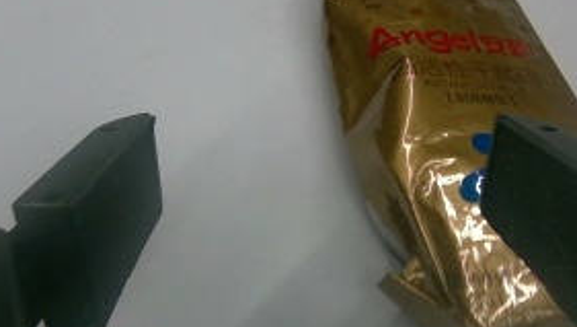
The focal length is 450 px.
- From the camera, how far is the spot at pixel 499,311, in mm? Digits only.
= 119
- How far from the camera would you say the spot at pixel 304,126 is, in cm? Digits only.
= 17.4
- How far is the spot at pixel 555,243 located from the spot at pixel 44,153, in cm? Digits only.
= 16.4
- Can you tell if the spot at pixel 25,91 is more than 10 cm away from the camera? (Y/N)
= Y
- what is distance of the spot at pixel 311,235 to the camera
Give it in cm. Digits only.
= 14.9
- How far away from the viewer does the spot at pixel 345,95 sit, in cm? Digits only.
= 16.8
